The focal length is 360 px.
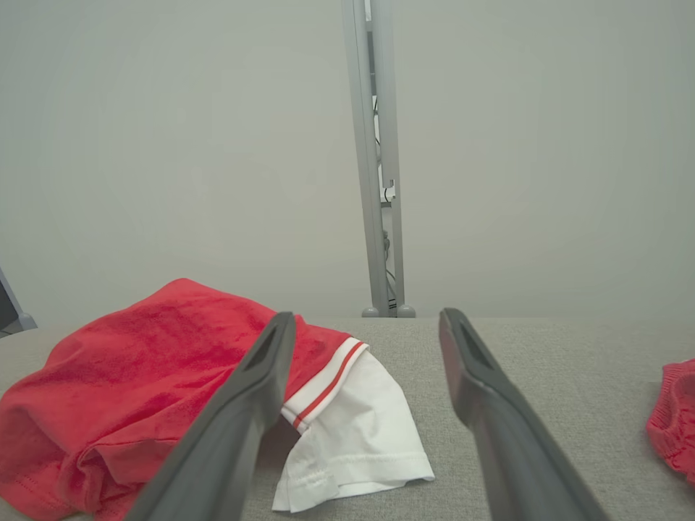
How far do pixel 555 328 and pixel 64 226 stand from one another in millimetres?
985

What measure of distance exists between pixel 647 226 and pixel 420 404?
1.823 feet

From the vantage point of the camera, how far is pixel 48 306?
36.68 inches

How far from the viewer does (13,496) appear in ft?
0.751

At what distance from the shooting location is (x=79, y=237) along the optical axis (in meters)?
0.825

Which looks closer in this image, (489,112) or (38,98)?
(489,112)

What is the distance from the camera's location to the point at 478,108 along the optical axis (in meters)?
0.576

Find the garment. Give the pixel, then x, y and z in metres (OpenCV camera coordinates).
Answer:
(138, 384), at (-0.143, 0.085, 0.249)

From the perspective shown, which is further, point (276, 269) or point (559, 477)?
point (276, 269)

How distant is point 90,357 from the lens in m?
0.252

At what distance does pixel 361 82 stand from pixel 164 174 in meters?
0.427

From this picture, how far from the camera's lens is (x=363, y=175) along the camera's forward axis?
0.652 metres

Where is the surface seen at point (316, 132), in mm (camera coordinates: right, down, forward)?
(-54, -228, 638)

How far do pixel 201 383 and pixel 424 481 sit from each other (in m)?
0.154

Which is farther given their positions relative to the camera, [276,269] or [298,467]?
[276,269]

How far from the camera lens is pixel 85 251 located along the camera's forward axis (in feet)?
2.751

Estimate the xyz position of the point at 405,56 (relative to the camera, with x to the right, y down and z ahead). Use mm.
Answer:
(94, -332, 576)

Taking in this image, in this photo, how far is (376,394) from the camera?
0.850 feet
